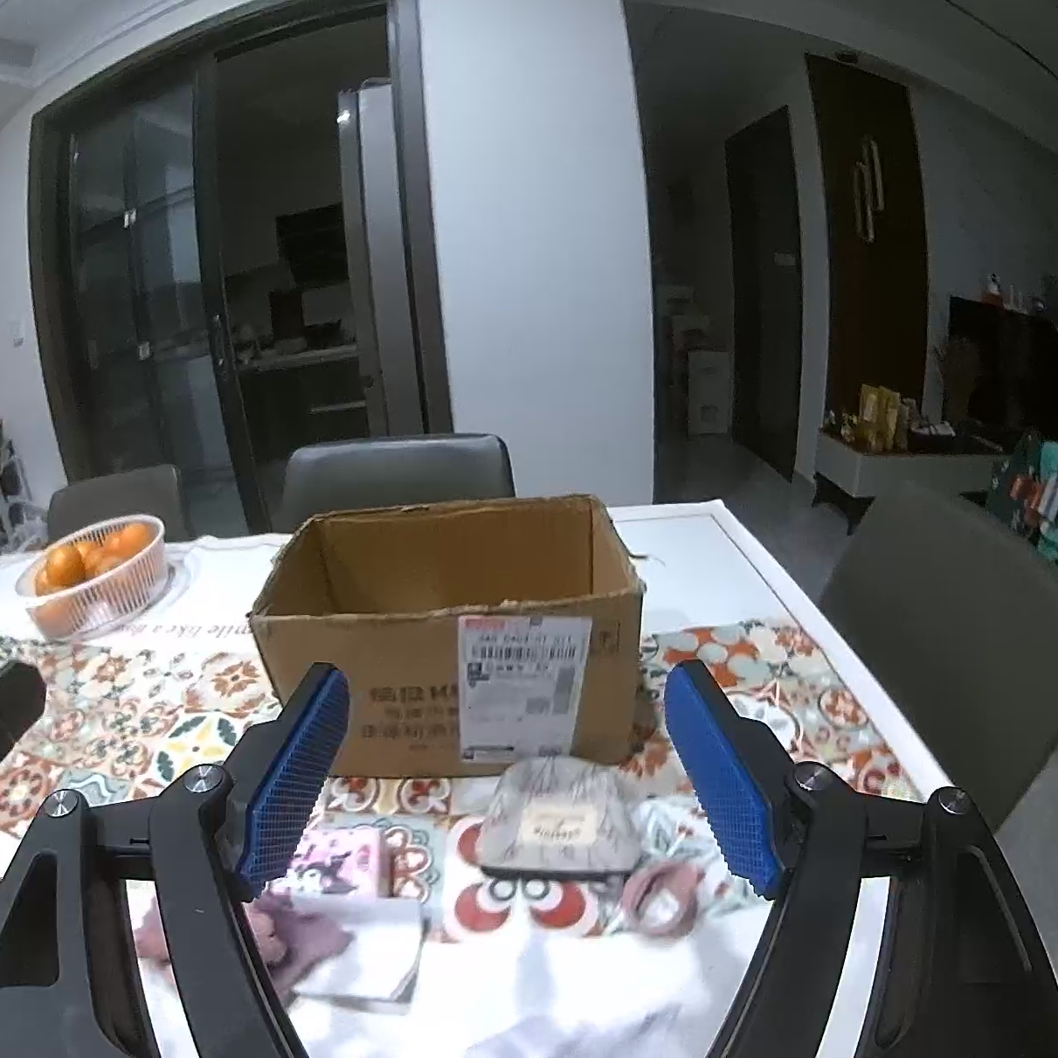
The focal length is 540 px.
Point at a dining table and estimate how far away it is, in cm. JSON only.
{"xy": [751, 561], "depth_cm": 59.4}
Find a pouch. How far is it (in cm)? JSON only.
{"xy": [556, 823], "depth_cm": 29.7}
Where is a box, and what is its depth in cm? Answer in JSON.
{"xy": [446, 622], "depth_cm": 28.9}
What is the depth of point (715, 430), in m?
3.508
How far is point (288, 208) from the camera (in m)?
2.997
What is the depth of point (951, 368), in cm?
188.8
